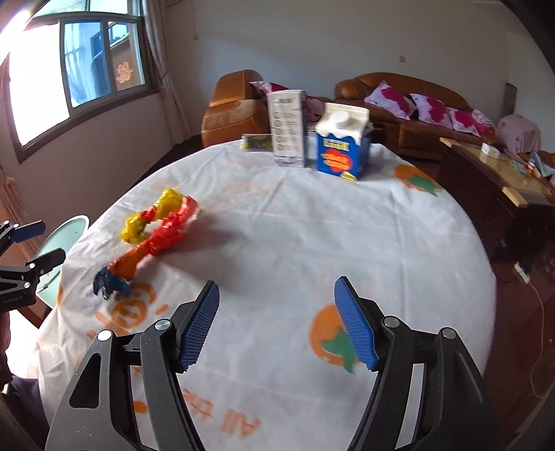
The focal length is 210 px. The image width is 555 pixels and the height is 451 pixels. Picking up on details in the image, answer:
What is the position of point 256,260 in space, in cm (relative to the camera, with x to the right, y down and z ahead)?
(-1.8, 3.2, 20.8)

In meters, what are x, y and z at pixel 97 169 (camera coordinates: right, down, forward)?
(-1.371, -0.456, 1.194)

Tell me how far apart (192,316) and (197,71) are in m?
2.87

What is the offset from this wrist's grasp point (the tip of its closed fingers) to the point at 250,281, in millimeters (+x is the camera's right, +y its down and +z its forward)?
(-23, 12, 60)

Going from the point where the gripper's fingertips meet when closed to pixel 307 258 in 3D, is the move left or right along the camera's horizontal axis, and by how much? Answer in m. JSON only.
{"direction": "right", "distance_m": 0.031}

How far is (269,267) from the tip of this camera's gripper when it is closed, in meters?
0.07

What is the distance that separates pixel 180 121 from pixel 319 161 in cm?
255.3

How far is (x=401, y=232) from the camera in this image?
21.1 cm

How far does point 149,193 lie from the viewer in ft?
1.10

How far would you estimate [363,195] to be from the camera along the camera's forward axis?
27.6 cm

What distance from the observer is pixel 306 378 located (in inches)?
4.56

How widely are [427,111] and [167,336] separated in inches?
102.77

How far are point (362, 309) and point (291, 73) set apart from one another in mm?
2719

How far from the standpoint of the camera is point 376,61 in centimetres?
181.4

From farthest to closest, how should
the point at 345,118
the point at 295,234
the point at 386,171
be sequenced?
1. the point at 386,171
2. the point at 345,118
3. the point at 295,234

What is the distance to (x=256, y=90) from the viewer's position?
1.29 m

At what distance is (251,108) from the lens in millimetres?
1139

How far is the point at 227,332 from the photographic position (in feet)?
0.50

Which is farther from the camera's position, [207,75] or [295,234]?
[207,75]

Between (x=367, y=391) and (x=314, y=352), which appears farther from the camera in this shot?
(x=314, y=352)

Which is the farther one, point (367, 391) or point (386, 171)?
point (386, 171)

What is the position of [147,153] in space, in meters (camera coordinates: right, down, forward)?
(-1.312, -0.774, 1.842)

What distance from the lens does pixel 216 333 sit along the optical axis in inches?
5.92

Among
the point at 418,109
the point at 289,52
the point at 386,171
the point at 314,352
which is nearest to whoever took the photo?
the point at 314,352

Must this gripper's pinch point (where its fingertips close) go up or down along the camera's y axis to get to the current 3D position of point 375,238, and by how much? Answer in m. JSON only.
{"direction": "up", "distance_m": 0.026}

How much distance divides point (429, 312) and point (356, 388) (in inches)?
3.46

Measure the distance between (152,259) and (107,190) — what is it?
1.67 m
